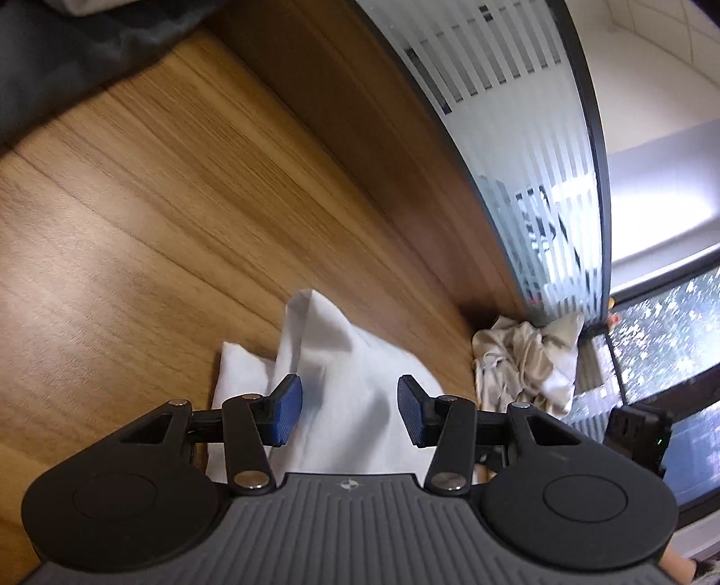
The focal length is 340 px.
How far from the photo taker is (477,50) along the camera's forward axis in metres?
0.279

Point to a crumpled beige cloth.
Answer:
(525, 360)

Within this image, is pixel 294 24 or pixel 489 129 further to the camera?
pixel 489 129

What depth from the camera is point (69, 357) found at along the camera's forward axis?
0.441ft

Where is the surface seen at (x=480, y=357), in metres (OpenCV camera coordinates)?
(0.263, 0.113, 0.658)

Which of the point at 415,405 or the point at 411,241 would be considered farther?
the point at 411,241

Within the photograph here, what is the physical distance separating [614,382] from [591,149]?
0.631m

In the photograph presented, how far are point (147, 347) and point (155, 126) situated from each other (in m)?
0.185

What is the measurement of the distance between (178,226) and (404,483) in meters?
0.235

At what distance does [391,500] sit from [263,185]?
0.319 m

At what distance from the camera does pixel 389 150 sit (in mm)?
388

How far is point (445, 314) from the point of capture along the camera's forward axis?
1.983 feet

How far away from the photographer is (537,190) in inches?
16.63

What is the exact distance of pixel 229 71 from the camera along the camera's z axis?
304 millimetres

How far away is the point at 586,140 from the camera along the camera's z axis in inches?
13.38

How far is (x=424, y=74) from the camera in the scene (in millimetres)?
312

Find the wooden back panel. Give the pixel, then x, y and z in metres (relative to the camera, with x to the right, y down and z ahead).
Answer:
(382, 147), at (0.036, -0.190, 0.384)

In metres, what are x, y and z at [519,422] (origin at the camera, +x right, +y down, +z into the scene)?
(0.047, 0.034, 0.082)

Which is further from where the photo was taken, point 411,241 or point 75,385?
point 411,241
